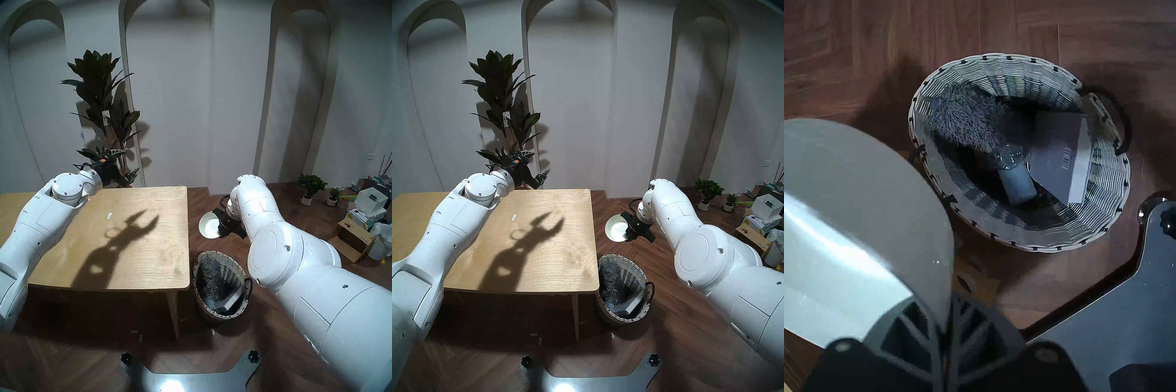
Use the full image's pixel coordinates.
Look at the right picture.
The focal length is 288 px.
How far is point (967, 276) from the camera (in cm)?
60.1
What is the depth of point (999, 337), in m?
0.083
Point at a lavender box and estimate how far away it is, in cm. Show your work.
Pixel: (1057, 153)
Edge pixels: (1055, 197), (1064, 112)
Apparent span = sqrt((1064 - 1055)^2 + (197 - 112)^2) = 85 px
Actual span: about 16.3 cm
Depth = focal length * actual span / apparent span = 288 * 16.3 / 85 = 55.2 cm
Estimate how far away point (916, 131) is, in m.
0.544
